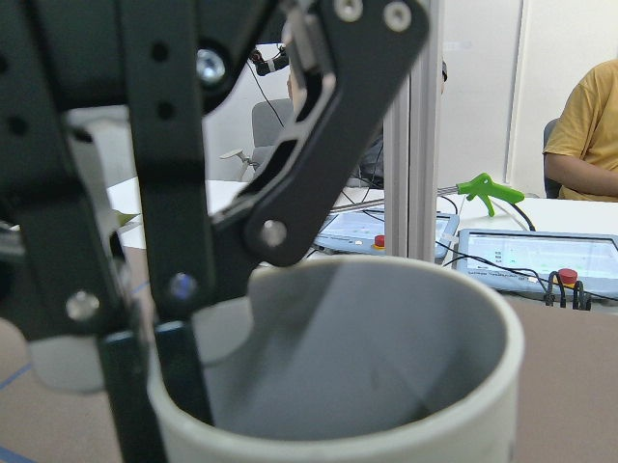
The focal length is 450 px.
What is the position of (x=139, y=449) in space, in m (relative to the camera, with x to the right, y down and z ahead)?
(-0.035, 0.045, 0.091)

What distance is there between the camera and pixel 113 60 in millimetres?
74

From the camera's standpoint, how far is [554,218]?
1036 mm

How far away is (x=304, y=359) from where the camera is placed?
14.2 centimetres

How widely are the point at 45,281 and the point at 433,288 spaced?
9.9cm

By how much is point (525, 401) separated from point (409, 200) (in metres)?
0.253

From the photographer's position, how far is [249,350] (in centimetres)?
13.4

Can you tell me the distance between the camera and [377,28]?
0.276 feet

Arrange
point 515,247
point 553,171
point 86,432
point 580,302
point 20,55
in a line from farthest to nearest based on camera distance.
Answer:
point 553,171, point 515,247, point 580,302, point 86,432, point 20,55

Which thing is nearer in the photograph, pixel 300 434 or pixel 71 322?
pixel 71 322

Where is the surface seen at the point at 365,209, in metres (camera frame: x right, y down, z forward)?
(0.136, -0.050, 1.100)

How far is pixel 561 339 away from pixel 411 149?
0.274 meters

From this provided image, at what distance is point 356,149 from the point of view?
0.090 metres

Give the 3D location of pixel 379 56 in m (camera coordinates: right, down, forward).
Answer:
(0.013, -0.033, 0.086)

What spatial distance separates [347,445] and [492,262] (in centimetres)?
82.6

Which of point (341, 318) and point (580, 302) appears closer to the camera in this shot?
point (341, 318)

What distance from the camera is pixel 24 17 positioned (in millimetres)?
68

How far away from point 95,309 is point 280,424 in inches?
3.15

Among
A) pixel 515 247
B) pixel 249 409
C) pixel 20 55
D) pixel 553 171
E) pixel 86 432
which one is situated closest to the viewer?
pixel 20 55

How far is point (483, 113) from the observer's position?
7.405ft

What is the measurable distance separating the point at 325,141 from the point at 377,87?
14mm

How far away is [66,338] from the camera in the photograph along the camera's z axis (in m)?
0.083

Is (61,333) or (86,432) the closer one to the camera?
(61,333)
